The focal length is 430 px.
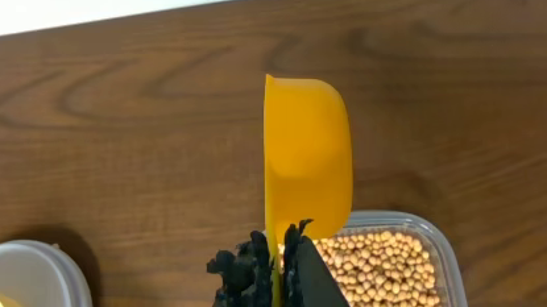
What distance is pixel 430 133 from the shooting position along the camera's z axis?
0.430 meters

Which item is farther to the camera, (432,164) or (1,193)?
(1,193)

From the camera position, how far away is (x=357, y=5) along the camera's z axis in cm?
48.4

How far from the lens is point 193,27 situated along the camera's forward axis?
0.492 meters

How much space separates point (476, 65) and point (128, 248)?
0.403 m

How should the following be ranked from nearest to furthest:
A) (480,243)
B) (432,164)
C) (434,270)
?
(434,270) → (480,243) → (432,164)

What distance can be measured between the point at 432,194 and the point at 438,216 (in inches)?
0.83

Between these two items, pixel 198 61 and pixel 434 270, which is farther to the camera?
pixel 198 61

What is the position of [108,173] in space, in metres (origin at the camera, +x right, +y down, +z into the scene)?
(-0.171, 0.020, 0.444)

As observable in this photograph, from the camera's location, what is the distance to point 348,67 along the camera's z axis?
0.461 meters

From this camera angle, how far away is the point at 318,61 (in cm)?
46.6

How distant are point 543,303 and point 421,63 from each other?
247 mm

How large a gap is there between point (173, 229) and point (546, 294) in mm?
335

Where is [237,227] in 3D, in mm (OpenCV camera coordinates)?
(-34, 70, 415)

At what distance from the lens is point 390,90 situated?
44.9cm

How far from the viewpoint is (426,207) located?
0.407 meters

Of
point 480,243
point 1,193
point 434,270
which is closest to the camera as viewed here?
point 434,270

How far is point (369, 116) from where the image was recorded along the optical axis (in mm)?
441

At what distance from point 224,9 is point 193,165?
0.635 feet

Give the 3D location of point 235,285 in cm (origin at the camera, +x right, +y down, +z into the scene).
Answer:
(-0.7, 2.3, 7.8)

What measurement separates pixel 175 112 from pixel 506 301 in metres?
0.358

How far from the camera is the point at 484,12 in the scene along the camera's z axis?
0.470 meters

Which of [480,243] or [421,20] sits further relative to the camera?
[421,20]
